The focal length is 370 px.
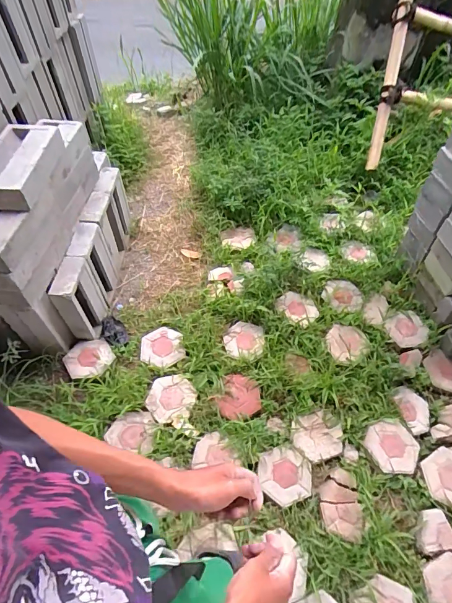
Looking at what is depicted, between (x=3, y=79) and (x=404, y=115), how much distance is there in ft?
6.872

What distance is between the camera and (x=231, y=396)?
5.000 feet

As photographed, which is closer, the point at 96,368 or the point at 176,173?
the point at 96,368

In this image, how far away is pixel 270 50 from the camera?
92.76 inches

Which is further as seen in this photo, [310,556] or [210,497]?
[310,556]

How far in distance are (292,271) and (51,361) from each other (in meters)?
1.152

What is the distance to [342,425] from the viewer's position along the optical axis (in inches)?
57.05

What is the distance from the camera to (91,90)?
6.046 feet

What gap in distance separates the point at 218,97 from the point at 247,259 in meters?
1.286

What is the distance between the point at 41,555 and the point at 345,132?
2435mm

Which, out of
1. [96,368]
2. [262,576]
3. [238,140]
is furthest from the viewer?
[238,140]

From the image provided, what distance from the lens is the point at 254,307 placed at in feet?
5.523

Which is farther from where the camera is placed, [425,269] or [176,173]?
[176,173]

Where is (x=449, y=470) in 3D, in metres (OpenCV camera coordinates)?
(0.827, 0.626, 1.358)

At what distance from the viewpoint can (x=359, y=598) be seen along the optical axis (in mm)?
1153

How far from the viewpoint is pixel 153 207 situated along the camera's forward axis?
219.3cm

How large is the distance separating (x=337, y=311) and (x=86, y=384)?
1146 mm

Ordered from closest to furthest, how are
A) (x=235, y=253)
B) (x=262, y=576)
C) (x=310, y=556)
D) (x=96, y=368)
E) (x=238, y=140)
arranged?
(x=262, y=576), (x=310, y=556), (x=96, y=368), (x=235, y=253), (x=238, y=140)

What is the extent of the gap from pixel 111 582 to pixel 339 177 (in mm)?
2249

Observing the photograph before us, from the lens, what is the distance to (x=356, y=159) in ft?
7.063

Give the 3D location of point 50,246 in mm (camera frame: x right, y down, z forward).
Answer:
(-663, -209, 1390)

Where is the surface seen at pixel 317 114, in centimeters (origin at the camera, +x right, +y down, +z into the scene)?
(59.1, -120.0, 236.5)

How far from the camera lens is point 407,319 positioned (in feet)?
5.638
